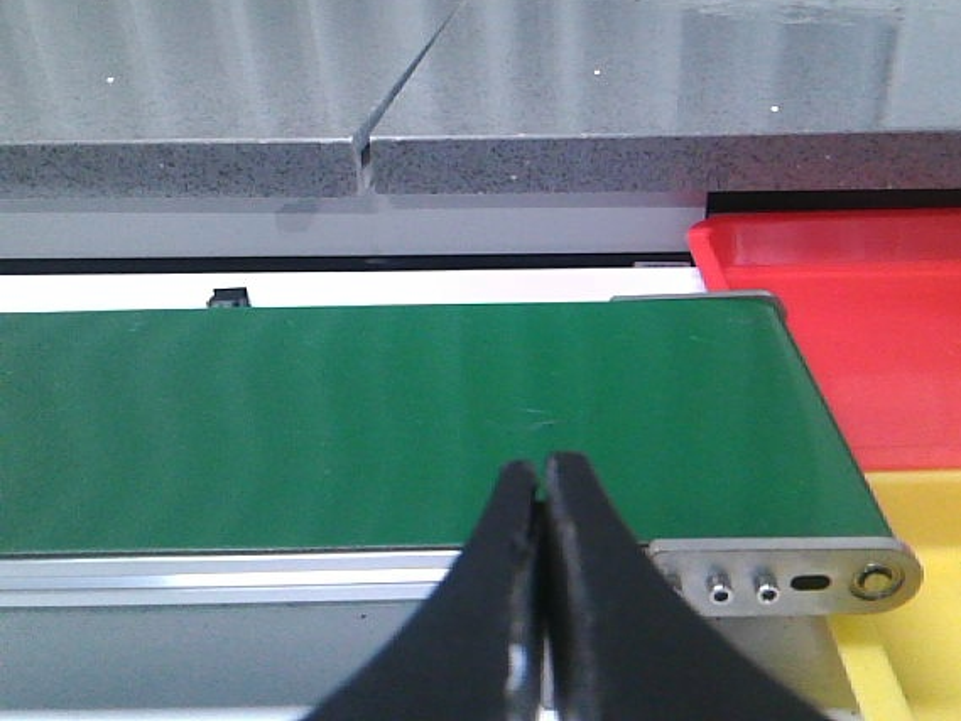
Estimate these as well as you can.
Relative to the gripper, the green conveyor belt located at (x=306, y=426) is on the left.
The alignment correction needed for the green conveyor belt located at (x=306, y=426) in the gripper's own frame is 9 centimeters left and 8 centimeters down.
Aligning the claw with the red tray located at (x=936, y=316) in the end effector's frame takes 23 centimeters right and 12 centimeters down.
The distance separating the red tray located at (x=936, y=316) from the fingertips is 45 centimeters.
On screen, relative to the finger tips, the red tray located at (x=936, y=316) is higher.
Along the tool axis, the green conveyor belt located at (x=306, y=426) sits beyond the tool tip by 17 centimeters.
